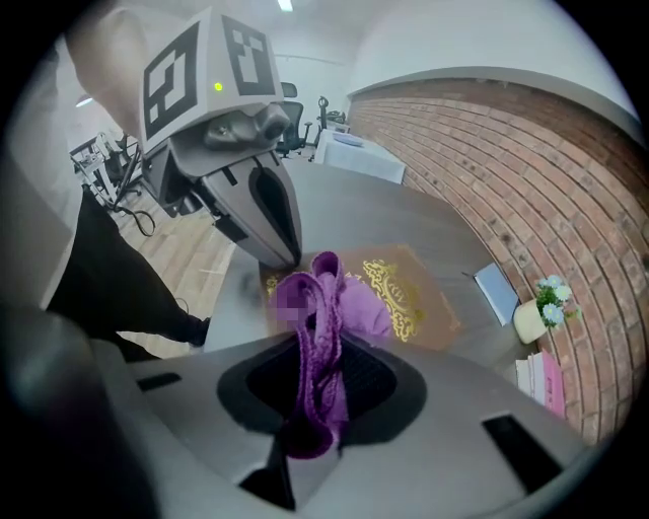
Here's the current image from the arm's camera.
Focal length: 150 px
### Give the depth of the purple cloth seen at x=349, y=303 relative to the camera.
About 11.5 cm.

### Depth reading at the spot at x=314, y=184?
38.7 cm or so.

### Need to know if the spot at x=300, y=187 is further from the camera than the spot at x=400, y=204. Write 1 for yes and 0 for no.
0

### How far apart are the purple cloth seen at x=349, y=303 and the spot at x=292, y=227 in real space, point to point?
I get 8.9 cm.

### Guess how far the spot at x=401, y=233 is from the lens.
Depth: 32.5 cm.

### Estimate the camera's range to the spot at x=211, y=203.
Approximately 8.9 cm.

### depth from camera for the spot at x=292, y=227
Estimated at 14.7 cm.

